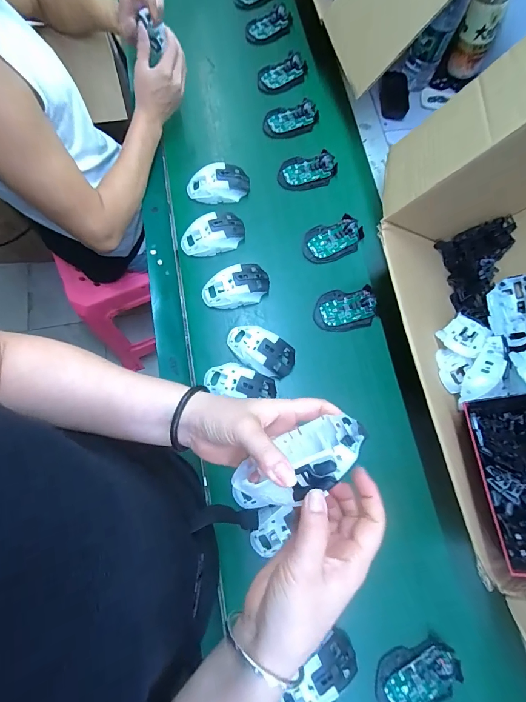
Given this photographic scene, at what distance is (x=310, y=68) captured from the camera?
74.2 centimetres

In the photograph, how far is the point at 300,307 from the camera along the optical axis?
0.599 m

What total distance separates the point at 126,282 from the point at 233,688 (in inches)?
34.33

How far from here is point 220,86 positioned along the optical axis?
0.726 meters

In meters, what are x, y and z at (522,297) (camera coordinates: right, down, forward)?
(0.408, -0.084, 0.539)

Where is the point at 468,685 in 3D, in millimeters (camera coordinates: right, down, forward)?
(283, 461, 473)

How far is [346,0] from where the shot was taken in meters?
0.610

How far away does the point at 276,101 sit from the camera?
0.725 meters

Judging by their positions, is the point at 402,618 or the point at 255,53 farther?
the point at 255,53

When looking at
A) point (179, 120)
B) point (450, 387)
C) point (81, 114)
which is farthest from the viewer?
point (179, 120)

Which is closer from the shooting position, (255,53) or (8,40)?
(8,40)

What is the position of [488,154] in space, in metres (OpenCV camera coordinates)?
(0.270, -0.236, 0.412)

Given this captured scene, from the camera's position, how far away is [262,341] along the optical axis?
54.9cm

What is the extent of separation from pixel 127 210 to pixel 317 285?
1.237 ft

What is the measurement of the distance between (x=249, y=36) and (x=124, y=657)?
1067mm

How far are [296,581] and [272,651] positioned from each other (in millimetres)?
46

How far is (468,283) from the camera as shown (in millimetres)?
567

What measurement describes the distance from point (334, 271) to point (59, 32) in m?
0.771

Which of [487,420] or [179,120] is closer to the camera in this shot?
[487,420]

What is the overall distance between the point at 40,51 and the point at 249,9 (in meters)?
0.549

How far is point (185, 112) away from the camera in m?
0.730

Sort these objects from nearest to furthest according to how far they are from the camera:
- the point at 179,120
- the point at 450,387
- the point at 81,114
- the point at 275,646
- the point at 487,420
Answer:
the point at 275,646 < the point at 487,420 < the point at 450,387 < the point at 81,114 < the point at 179,120

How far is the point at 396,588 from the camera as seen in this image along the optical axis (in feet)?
1.672
